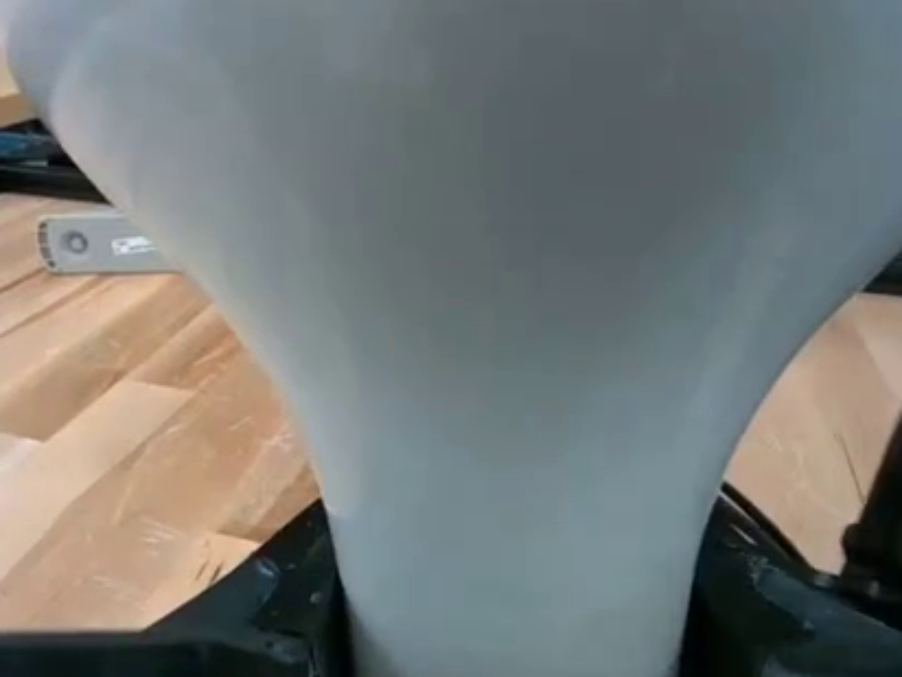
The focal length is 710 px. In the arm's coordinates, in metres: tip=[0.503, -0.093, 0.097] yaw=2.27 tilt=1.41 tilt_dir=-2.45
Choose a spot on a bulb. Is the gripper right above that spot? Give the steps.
Bulb: pixel (526, 307)
Spot straight below the gripper: below the image
Offset right in the image ≈ -0.003 m
Offset up in the image ≈ -0.039 m, ignoring height (the point only appears above the landing spot because of the viewpoint)
Image right, in the arm's axes = (cos(yaw), sin(yaw)) = (cos(2.27), sin(2.27)) = (-0.644, 0.765)
Image up, in the arm's axes = (-sin(yaw), cos(yaw)) = (-0.765, -0.644)
Move = offset right × image right + offset up × image up = -0.003 × (-0.644, 0.765) + (-0.039) × (-0.765, -0.644) = (0.032, 0.023) m
Target = tip + move = (0.503, -0.093) + (0.032, 0.023) = (0.535, -0.070) m
Distance to move = √(0.032² + 0.023²) = 0.039 m
Lined up (within 0.02 m)? 0.039 ≥ 0.02, so no
